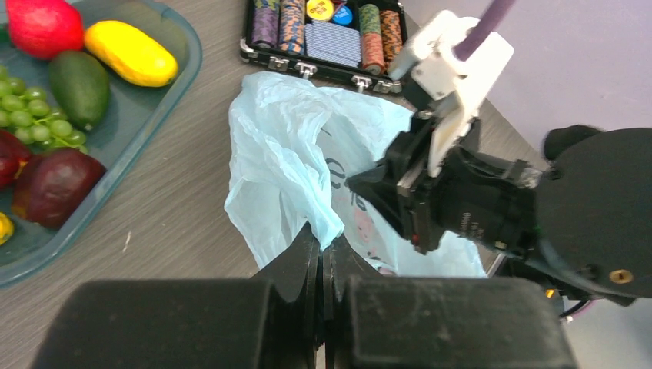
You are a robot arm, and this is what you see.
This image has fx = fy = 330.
[request] Holding the long yellow fruit at (x=121, y=45) in place, would the gripper need a rightward shift to come in line with it?
[reply] No.
[request] are the fingers sitting to the left of the dark red fruit at (x=61, y=173)?
[reply] No.
